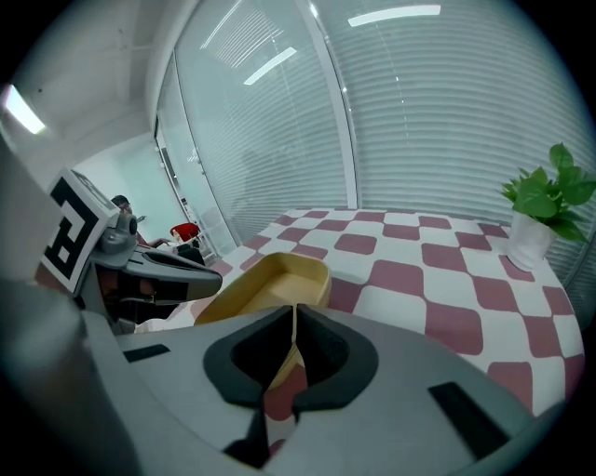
viewer distance to the spot at pixel (361, 214) (centimeters):
39.8
Euclidean the spot at pixel (357, 178)–the spot at pixel (185, 216) (centimeters):
297.5
the spot at pixel (258, 122) observed depth (centimeters):
48.9
